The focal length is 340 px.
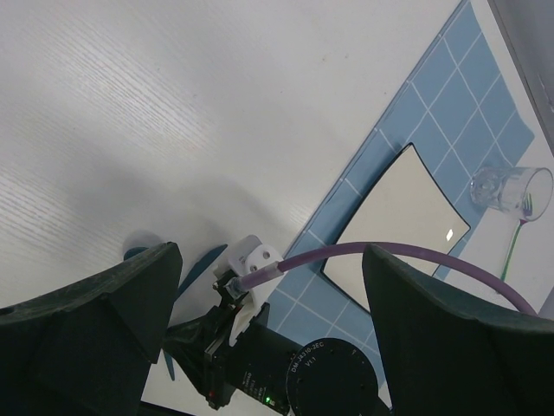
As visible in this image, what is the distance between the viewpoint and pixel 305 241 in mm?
429

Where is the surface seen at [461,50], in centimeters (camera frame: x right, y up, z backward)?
(26.3, 23.3, -48.6)

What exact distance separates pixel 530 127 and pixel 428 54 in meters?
0.31

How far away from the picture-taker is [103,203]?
1.022ft

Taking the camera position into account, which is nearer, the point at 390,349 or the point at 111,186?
the point at 390,349

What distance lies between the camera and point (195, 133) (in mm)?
337

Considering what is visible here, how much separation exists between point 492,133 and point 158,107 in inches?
21.01

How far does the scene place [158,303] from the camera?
0.402 feet

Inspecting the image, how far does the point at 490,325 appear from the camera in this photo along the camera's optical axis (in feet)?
0.21

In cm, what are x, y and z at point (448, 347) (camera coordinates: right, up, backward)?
(3.6, -2.9, -7.2)

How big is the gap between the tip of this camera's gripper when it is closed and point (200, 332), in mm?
163

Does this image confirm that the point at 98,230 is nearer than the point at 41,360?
No

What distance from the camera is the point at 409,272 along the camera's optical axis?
106 millimetres

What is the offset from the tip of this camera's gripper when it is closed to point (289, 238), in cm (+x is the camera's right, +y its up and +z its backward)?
(1.5, -1.8, -26.9)

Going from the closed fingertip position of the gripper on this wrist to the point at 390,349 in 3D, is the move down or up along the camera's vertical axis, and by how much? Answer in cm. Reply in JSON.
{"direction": "down", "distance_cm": 2.9}

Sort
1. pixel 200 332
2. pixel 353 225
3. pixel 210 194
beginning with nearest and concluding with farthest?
pixel 200 332 < pixel 210 194 < pixel 353 225

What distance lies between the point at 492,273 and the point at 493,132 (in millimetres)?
281

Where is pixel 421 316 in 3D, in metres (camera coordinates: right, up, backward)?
(0.036, -0.027, -0.086)

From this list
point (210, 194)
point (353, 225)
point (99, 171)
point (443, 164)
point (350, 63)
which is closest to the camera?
point (99, 171)

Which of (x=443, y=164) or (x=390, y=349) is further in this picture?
(x=443, y=164)

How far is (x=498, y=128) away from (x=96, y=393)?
66.3 cm

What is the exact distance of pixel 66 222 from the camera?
0.30m

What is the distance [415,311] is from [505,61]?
0.62 meters

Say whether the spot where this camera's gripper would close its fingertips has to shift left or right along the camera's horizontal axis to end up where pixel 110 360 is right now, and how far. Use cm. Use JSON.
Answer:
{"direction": "left", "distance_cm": 4.1}

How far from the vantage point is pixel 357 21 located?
0.40 m

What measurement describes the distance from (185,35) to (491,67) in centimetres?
47.4

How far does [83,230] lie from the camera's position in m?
0.31
